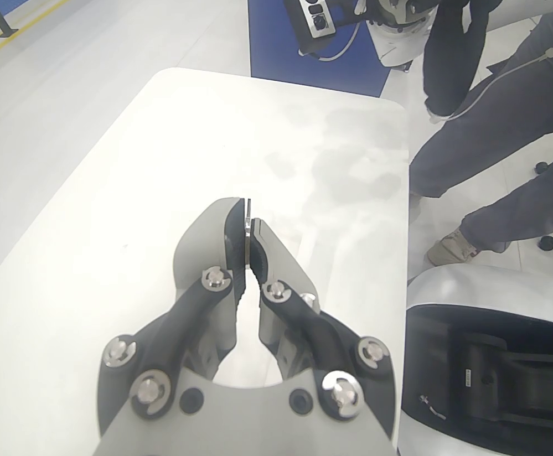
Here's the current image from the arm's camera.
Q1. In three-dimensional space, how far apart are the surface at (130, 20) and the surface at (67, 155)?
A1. The surface at (130, 20) and the surface at (67, 155) are 1609 mm apart.

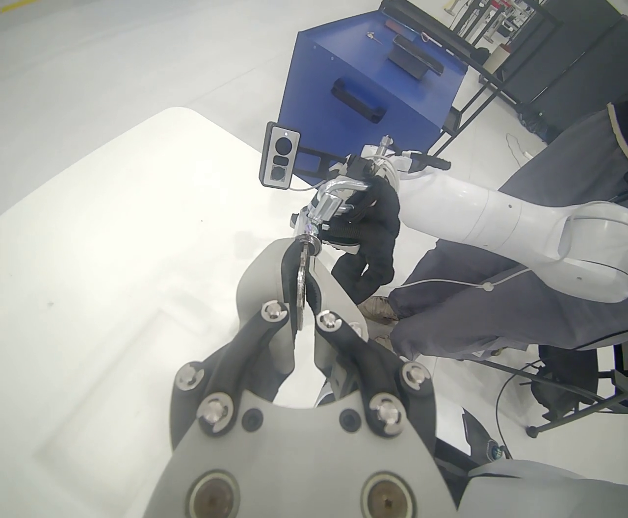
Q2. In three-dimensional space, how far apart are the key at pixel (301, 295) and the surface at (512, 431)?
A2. The key at pixel (301, 295) and the surface at (512, 431) are 1810 mm apart.

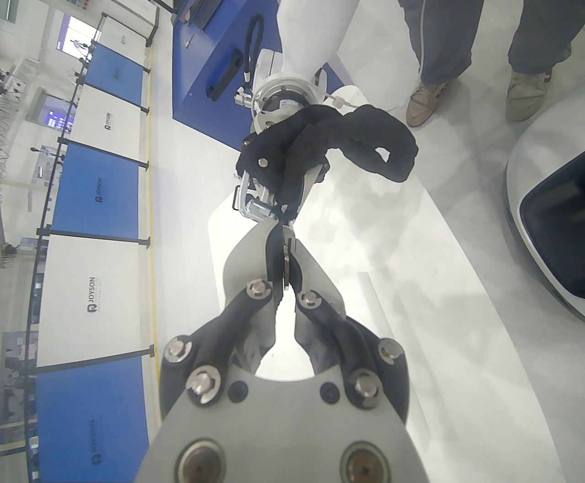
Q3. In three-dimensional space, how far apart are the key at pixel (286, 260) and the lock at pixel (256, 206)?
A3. The key at pixel (286, 260) and the lock at pixel (256, 206) are 62 mm apart.

